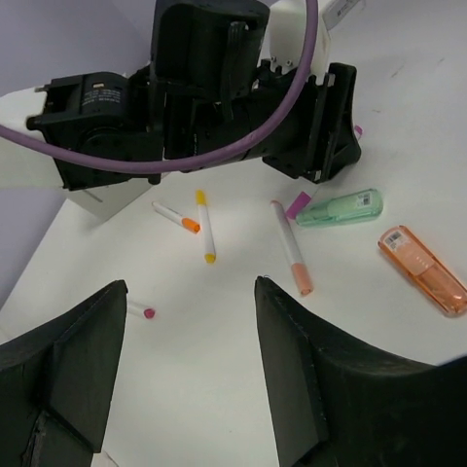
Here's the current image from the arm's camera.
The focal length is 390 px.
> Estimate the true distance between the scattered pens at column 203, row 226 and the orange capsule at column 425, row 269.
roughly 26.5 cm
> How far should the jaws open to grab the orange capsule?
roughly 2.5 cm
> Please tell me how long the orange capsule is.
roughly 8.4 cm
